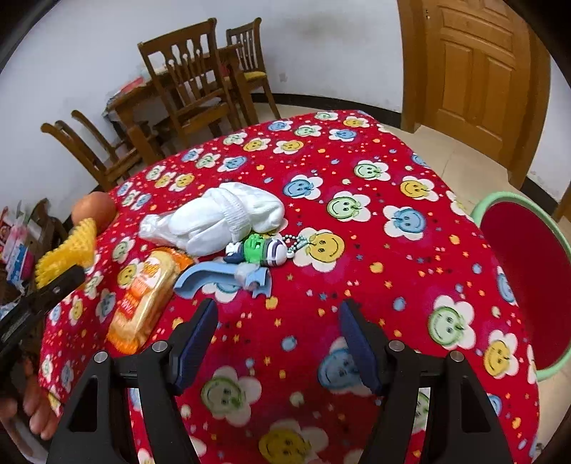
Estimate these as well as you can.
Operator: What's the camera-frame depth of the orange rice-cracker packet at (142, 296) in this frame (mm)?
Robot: Approximately 141mm.
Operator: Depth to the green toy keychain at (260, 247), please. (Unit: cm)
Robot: It's roughly 14.9cm from the lens.
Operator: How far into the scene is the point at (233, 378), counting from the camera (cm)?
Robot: The depth is 11.4cm.
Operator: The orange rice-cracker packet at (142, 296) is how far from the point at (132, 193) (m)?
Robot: Straight line: 0.239m.
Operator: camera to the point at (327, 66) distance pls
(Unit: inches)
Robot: The camera is 49.1in from the point at (327, 66).
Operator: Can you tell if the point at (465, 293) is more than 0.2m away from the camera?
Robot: no
